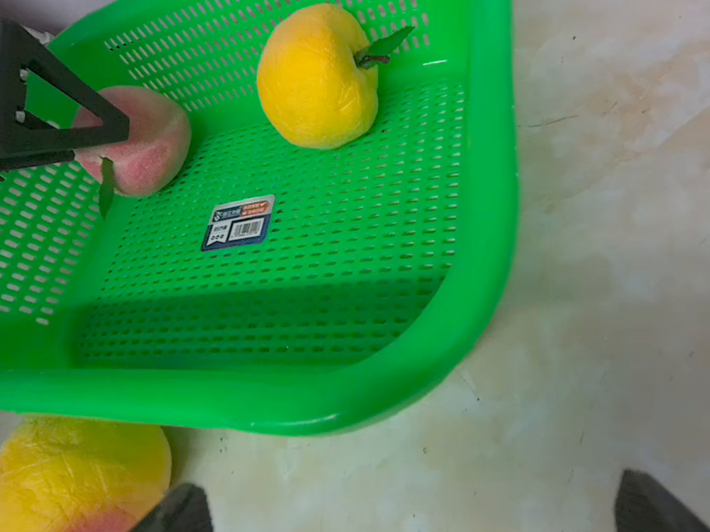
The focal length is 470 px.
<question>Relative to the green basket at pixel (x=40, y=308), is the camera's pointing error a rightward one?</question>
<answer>Yes</answer>
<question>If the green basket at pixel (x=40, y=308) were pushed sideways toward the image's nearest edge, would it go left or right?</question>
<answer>Left</answer>
